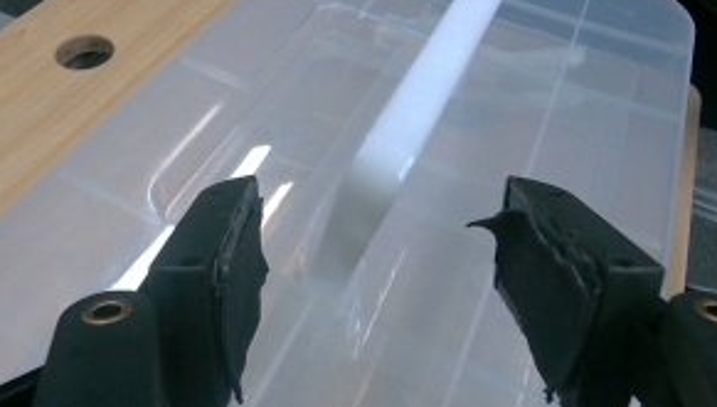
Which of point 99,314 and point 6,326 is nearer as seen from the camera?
point 99,314

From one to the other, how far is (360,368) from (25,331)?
0.659ft

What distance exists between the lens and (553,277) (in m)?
0.091

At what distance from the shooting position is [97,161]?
1.277 ft

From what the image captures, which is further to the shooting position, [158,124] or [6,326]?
[158,124]

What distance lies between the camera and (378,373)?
1.025 ft

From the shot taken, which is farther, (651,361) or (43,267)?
(43,267)

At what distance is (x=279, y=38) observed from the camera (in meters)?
0.482

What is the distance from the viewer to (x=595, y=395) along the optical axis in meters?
0.084

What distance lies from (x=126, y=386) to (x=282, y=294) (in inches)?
11.09

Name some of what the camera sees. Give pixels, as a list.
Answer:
- handle (425,92)

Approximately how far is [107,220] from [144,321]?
0.323 meters

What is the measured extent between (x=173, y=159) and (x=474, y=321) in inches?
9.62

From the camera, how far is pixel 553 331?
0.298 feet

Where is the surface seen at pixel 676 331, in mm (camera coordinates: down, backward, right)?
(17, -71, 42)

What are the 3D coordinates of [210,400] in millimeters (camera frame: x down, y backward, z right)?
(31, -83, -23)

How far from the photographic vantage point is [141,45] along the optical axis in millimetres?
483

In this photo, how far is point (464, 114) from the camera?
17.66 inches
